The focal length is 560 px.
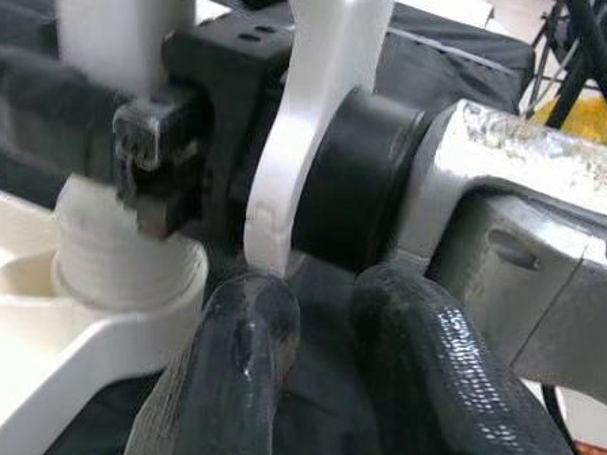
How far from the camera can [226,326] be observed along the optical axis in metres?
0.074

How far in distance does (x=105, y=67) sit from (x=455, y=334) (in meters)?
0.099

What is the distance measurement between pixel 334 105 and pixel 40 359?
0.424 ft

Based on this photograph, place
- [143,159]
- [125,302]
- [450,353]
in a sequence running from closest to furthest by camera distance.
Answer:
[450,353], [143,159], [125,302]

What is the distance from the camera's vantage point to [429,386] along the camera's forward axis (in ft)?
0.211

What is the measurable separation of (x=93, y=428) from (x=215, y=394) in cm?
13.2

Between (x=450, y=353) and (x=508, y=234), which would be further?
(x=508, y=234)

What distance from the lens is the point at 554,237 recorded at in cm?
11.2

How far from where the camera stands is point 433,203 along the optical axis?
0.393 feet

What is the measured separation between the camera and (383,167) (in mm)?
124

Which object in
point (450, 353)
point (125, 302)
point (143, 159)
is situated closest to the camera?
point (450, 353)

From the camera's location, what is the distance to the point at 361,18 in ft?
0.393

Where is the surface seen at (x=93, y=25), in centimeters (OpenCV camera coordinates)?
(-4.7, -4.5, 12.2)

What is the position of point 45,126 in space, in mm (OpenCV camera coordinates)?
(-59, -23, 124)

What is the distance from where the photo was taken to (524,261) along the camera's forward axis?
0.114 m

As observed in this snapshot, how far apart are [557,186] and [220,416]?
93 mm

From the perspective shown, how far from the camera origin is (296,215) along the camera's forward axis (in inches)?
5.12

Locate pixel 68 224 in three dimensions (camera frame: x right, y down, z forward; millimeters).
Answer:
(-72, -1, 165)

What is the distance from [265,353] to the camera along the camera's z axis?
0.073m

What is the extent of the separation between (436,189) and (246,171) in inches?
1.63

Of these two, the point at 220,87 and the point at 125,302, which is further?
the point at 125,302

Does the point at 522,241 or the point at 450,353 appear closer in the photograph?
the point at 450,353
